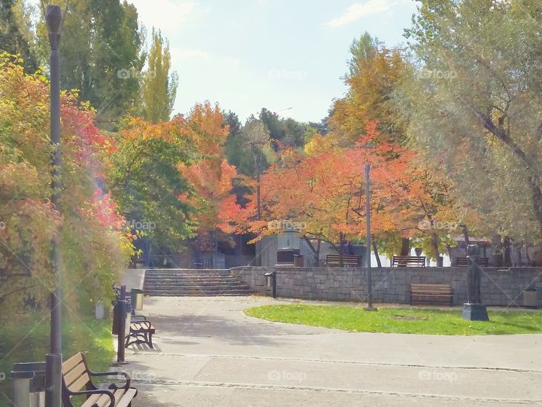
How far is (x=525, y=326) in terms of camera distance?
666 inches

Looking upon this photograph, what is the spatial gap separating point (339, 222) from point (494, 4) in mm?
10406

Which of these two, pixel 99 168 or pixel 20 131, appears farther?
pixel 99 168

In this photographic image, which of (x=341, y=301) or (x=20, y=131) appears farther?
(x=341, y=301)

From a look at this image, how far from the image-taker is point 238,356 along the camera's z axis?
11962 mm

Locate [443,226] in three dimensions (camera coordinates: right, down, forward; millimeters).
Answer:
(6897, 921, 25937)

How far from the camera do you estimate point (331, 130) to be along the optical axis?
42803mm

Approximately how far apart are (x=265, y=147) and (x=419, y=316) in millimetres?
37587

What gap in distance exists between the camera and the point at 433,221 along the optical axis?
2659cm

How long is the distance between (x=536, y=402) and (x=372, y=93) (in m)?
29.6

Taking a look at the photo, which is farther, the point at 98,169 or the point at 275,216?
the point at 275,216

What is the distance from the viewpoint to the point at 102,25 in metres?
30.5

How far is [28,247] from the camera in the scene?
7859 mm

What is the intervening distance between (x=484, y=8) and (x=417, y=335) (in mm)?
14175

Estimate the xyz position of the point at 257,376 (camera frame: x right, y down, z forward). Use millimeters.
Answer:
(-203, 2671, 10008)

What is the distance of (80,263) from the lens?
863 centimetres

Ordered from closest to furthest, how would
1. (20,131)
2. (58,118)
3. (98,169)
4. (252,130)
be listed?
1. (58,118)
2. (20,131)
3. (98,169)
4. (252,130)

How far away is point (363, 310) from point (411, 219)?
7220 millimetres

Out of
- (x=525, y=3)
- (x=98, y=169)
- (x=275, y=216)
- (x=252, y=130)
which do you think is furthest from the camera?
(x=252, y=130)

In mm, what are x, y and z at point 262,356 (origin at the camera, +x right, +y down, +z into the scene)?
(-159, 2829, 11954)

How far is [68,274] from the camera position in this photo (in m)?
8.55

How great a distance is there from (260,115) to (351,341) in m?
50.9

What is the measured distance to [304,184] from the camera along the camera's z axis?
28.9 m
